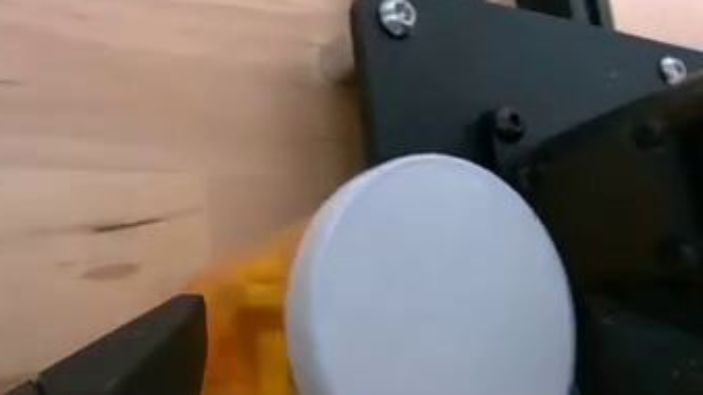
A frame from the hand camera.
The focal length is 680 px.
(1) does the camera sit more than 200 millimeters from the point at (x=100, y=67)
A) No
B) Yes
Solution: A
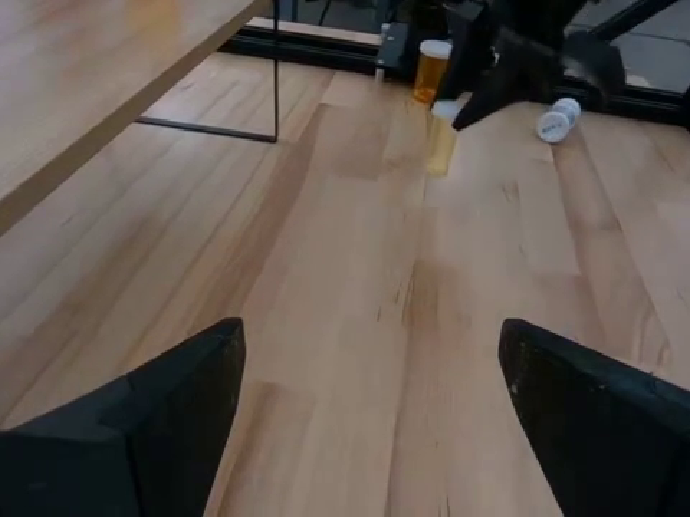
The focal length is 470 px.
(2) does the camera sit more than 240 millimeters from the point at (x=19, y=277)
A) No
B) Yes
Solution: B
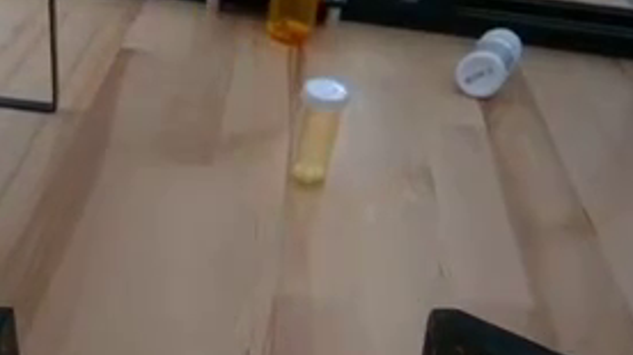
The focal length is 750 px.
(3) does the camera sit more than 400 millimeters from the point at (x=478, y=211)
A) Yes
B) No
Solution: A
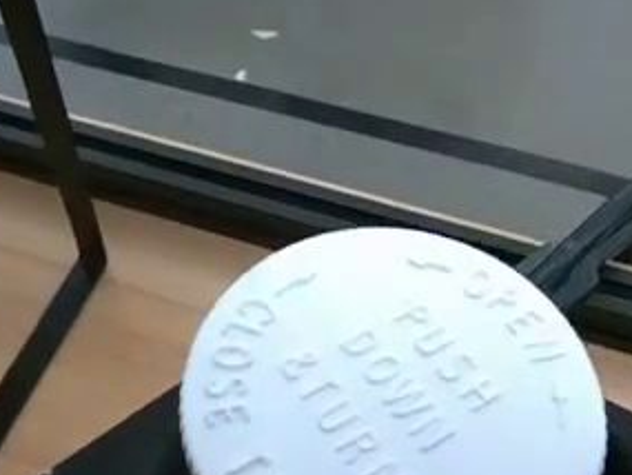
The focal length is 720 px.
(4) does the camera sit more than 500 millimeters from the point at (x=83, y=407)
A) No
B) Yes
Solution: A
